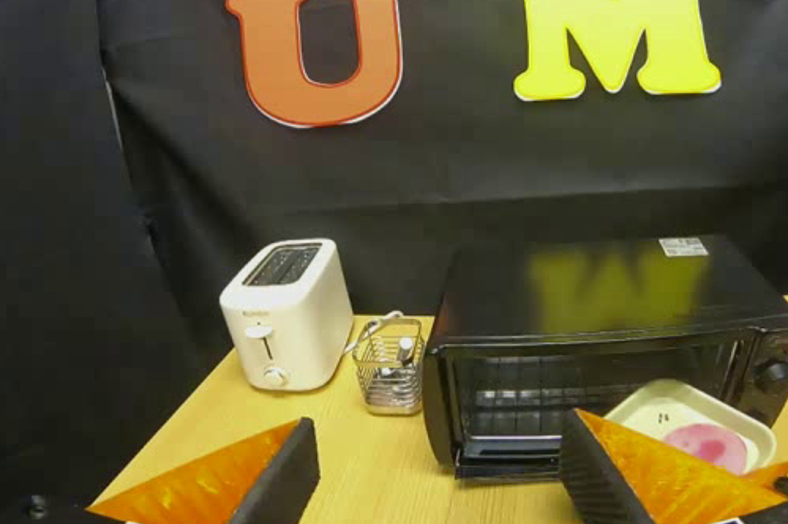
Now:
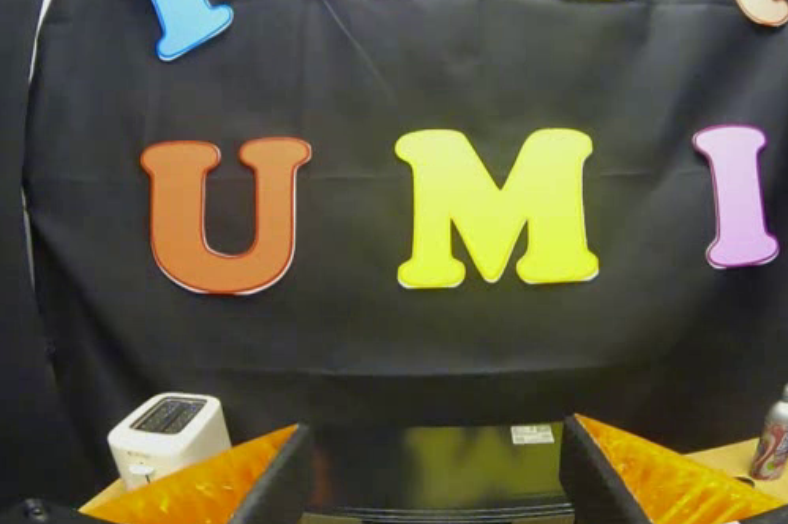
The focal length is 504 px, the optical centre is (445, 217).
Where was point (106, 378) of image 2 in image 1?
[209, 238]
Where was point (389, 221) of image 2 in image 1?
[500, 33]
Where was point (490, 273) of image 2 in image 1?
[611, 83]
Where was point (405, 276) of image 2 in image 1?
[522, 89]
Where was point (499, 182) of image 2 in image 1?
out of view
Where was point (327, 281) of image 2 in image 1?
[440, 99]
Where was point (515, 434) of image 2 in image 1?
[665, 246]
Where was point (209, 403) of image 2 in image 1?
[323, 246]
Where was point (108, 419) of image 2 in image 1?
[216, 280]
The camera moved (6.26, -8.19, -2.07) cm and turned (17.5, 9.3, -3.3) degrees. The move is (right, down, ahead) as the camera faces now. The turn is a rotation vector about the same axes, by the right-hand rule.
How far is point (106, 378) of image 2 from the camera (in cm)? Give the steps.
Same point in image 1: (209, 238)
Lens distortion: too large to triangulate
Depth ≈ 71.9 cm
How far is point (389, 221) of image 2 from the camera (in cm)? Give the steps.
Same point in image 1: (500, 33)
Lens distortion: too large to triangulate
Depth ≈ 77.2 cm
